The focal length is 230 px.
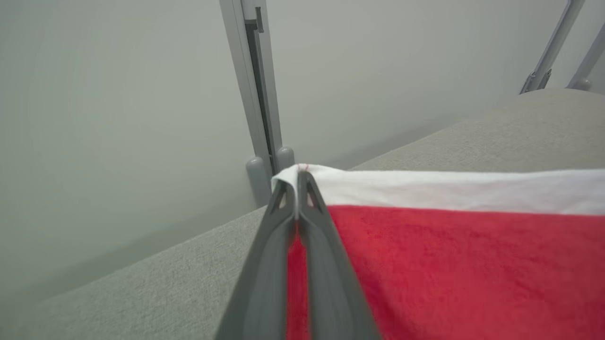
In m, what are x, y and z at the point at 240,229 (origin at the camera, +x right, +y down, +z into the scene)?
(-0.061, 0.067, 0.226)

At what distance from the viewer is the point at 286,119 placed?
0.471 meters

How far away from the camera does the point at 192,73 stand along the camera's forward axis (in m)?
0.346

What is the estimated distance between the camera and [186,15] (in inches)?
12.06

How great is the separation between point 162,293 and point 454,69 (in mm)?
732

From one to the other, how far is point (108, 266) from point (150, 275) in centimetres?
39.1

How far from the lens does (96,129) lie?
32.3 cm

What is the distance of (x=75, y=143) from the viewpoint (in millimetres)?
319

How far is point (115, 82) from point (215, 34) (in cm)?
15.2

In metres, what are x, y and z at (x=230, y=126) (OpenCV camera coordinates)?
(-0.130, -0.064, 0.419)

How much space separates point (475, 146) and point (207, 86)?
0.398 m

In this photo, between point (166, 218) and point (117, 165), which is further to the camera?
point (166, 218)

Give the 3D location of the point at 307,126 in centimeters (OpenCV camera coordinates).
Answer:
(1.1, -7.6, 50.3)

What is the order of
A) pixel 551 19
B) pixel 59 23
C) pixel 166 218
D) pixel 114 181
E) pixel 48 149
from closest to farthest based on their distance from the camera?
pixel 59 23
pixel 48 149
pixel 114 181
pixel 166 218
pixel 551 19

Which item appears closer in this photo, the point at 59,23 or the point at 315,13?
the point at 59,23

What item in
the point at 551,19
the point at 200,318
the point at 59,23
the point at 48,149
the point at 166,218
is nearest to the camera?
the point at 200,318

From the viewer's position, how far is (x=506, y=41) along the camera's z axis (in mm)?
609

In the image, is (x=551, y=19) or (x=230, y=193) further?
(x=551, y=19)

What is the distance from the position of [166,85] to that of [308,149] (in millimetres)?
306

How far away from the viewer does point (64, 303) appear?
179mm

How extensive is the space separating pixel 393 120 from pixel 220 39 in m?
0.448

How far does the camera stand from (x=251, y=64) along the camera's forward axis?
38.2 centimetres

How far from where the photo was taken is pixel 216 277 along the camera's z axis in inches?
7.19
